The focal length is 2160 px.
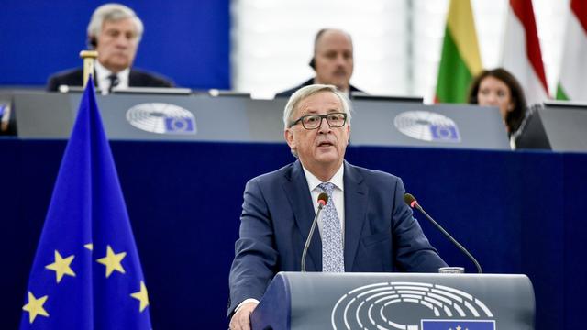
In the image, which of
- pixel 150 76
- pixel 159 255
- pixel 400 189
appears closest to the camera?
pixel 400 189

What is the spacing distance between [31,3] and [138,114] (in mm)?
7827

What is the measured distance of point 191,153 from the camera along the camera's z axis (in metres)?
9.32

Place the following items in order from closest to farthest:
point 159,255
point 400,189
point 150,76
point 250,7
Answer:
point 400,189, point 159,255, point 150,76, point 250,7

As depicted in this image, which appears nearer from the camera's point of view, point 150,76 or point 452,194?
point 452,194

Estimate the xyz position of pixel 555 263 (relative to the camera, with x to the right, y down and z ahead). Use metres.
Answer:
(1.16, 0.44, 9.55)

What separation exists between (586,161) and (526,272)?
1.89 ft

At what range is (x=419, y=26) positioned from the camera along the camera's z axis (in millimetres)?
19453

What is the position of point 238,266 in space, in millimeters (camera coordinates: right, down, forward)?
(-172, 314, 6691)

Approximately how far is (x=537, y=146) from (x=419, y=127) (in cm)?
62

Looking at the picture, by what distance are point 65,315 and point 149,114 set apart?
2.12 meters

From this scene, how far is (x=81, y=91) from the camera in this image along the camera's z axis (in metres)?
9.85

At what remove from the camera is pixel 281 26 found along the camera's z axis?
62.4 ft

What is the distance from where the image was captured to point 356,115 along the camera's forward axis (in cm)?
1011

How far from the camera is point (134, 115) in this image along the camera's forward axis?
9.67 metres

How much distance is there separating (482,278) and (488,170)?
397 centimetres

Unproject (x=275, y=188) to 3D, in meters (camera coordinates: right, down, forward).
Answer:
(-0.06, 0.08, 7.19)

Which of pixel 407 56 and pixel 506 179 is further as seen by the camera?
pixel 407 56

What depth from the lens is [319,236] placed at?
7.06 metres

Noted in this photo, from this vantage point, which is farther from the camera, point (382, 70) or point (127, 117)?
point (382, 70)

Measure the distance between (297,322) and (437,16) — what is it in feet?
46.3

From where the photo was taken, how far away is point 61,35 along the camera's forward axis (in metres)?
17.3

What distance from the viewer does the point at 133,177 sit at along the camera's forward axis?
9211 millimetres
